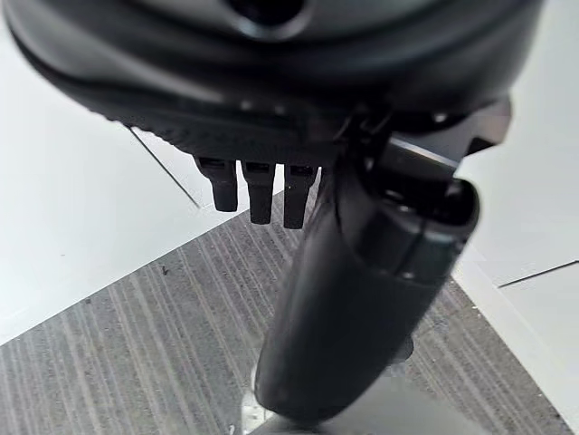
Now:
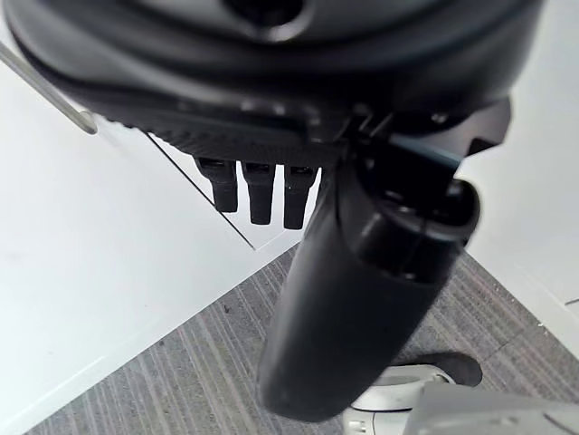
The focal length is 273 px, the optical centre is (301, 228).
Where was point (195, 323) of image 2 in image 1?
[128, 282]
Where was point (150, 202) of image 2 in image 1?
[62, 131]
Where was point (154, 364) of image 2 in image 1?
[78, 323]
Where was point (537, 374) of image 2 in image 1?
[465, 353]
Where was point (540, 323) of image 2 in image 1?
[475, 305]
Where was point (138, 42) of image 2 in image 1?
on the gripper
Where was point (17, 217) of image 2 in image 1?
out of view
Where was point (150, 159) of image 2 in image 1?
hidden
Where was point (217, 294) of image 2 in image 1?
[156, 255]
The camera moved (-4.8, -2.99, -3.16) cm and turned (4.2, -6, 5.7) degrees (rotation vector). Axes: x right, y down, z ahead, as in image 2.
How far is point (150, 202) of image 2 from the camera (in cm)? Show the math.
Same point in image 1: (62, 131)
Lens distortion: small
Without the rotation = (62, 131) rotated by (-4.2, 6, -5.7) degrees = (106, 180)
Shift in x = 106 - 150 = -44 px
Pixels from centre = 106 - 301 = -195 px
Depth = (focal length * move right - pixels from centre * move ahead) / shift = (273 * (-4.8) - (-195) * (-3.16)) / (-44) = (-1310.4 - 616.2) / (-44) = -1926.6 / (-44) = 43.8 cm
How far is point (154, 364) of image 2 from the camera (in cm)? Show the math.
Same point in image 1: (78, 323)
Lens distortion: small
Without the rotation = (78, 323) rotated by (-4.2, 6, -5.7) degrees = (127, 358)
Shift in x = 127 - 154 = -27 px
Pixels from centre = 127 - 301 = -174 px
Depth = (focal length * move right - pixels from centre * move ahead) / shift = (273 * (-4.8) - (-174) * (-3.16)) / (-27) = (-1310.4 - 549.84) / (-27) = -1860.24 / (-27) = 68.9 cm
